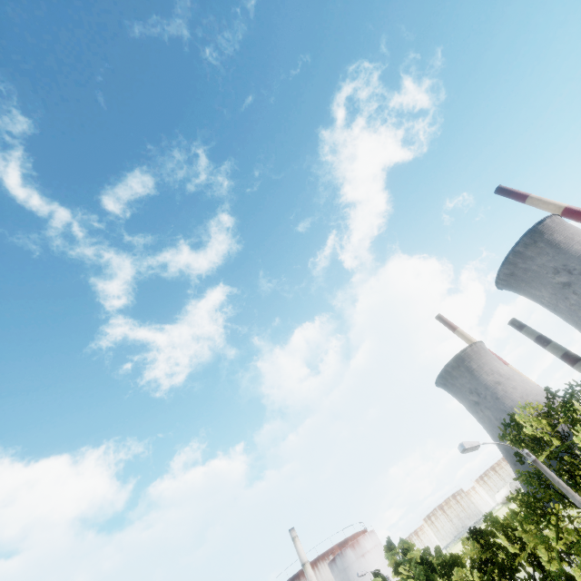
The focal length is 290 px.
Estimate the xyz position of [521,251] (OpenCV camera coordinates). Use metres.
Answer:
(62.48, -10.68, 78.56)

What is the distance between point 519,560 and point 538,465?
16.4 metres

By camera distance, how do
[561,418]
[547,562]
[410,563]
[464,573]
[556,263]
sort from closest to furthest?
[561,418] < [547,562] < [464,573] < [410,563] < [556,263]

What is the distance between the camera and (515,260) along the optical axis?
79812 millimetres

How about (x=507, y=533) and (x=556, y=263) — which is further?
(x=556, y=263)

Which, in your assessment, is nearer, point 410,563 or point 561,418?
point 561,418

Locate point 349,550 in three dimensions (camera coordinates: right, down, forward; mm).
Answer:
(12730, 56545, 63156)

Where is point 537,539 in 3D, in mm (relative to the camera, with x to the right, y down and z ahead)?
(16472, 16593, 19344)

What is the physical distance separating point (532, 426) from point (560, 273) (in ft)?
261

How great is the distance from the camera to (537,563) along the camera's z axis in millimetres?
20938

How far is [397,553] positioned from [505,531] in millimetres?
14344

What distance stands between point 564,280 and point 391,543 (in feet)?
248

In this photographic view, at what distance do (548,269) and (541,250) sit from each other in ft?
17.4

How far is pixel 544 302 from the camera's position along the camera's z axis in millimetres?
78500

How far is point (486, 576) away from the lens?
21.0 metres

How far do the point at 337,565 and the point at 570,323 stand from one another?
81655 millimetres

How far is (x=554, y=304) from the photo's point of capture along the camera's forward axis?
75625 mm

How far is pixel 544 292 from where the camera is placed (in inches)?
3012

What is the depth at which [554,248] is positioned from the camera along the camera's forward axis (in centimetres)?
7419

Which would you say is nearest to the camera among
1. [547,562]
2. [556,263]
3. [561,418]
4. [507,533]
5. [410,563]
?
[561,418]

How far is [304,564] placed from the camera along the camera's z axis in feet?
201

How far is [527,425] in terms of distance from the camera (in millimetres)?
15094

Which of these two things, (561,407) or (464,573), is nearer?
(561,407)
